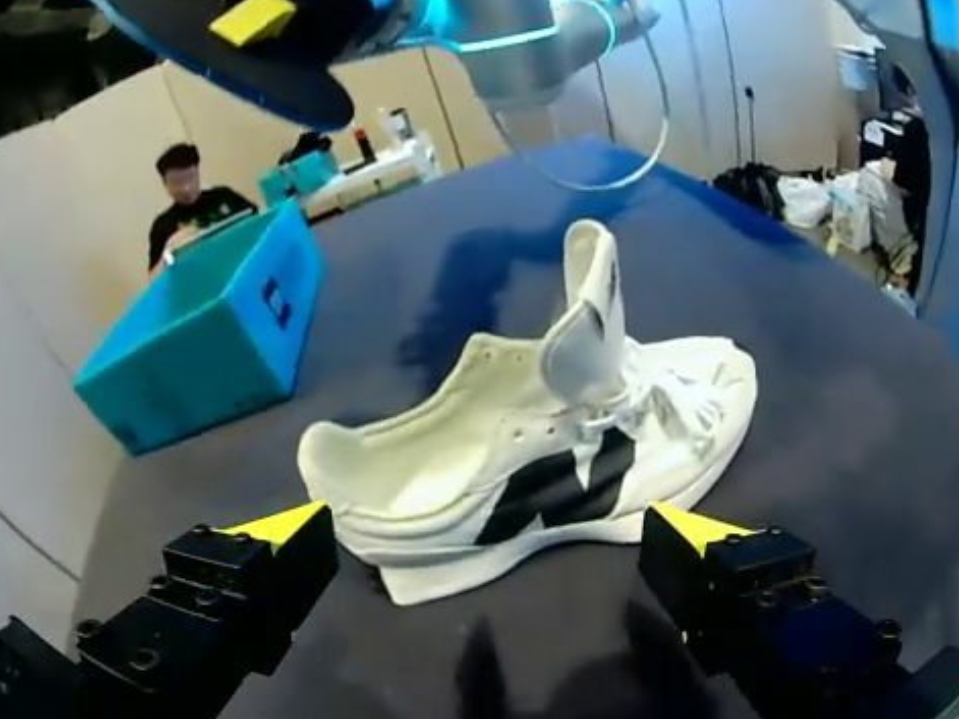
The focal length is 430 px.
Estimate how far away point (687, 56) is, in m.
1.695
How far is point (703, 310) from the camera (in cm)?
37.8
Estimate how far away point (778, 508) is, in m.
0.215
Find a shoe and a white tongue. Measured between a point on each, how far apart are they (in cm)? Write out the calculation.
Shoe: at (546, 443), depth ≈ 19.5 cm
White tongue: at (583, 345), depth ≈ 16.6 cm
Gap across the image ≈ 4.6 cm
Depth gap = 19.5 - 16.6 = 2.9 cm
Straight-line distance = √(gap across the image² + depth gap²) = √(4.6² + 2.9²) = 5.4 cm
